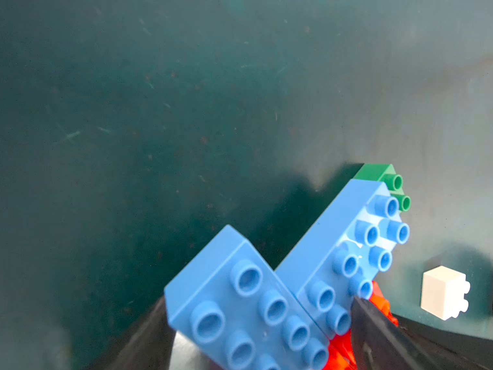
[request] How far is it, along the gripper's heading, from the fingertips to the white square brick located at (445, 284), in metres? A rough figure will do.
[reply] 0.07 metres
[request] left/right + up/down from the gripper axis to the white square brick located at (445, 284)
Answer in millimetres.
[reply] 151 millimetres right; 60 millimetres down
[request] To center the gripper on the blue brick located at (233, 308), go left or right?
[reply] left
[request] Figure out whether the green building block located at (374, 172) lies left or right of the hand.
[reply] right
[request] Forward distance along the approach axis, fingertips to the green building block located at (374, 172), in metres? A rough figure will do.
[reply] 0.06 metres
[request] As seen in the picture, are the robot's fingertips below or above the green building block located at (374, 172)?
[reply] below
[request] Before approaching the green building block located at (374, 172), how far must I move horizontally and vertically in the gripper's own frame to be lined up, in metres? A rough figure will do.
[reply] 0.07 metres right; 0.04 metres up
